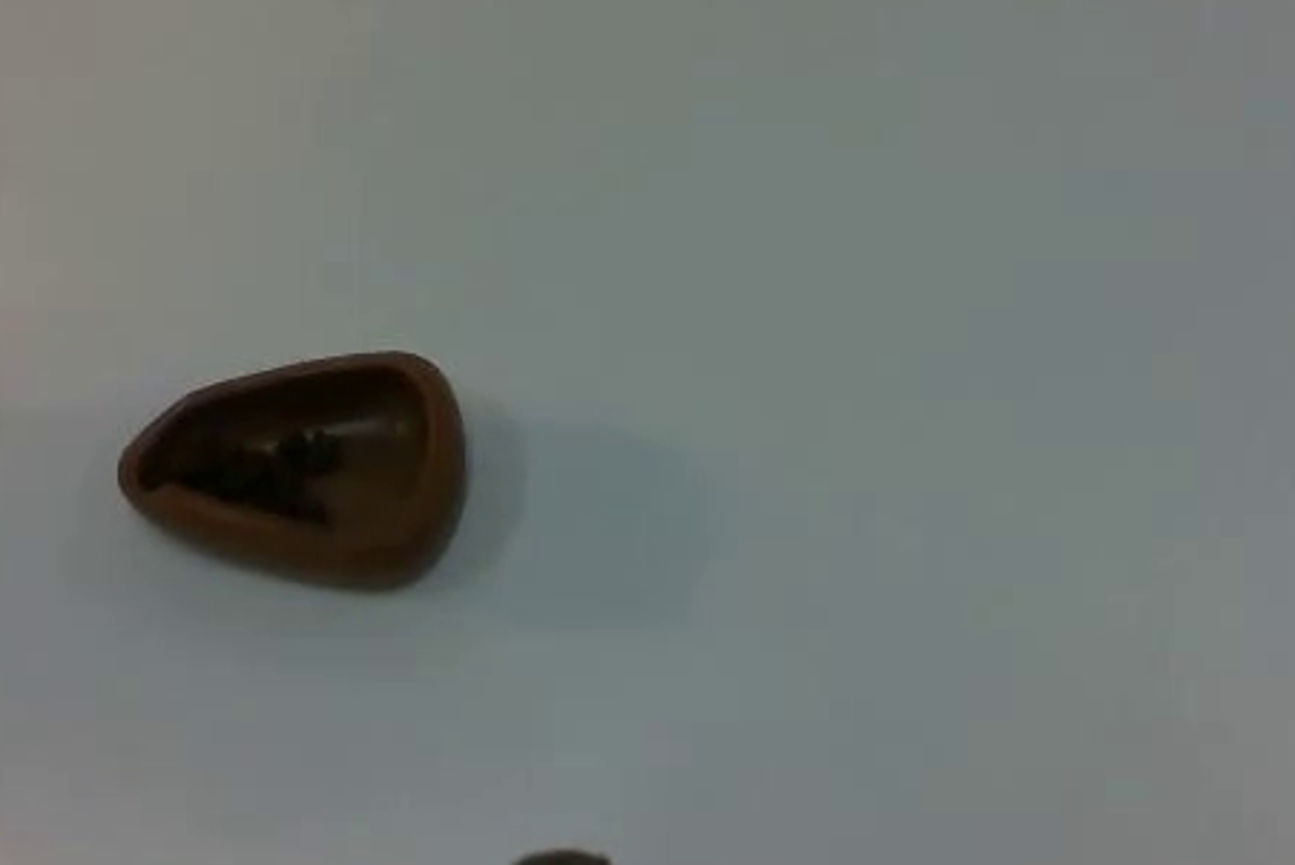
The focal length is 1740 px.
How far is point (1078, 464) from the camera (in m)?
0.511
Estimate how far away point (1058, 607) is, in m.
0.478
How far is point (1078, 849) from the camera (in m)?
0.430
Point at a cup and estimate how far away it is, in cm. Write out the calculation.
Location: (403, 475)
Endpoints: (119, 472), (466, 472)
Apparent span = 466 - 119 = 347 px
Physical span ≈ 9.7 cm
Distance from the camera = focal length · physical span / apparent span = 1740 · 9.7 / 347 = 48.6 cm
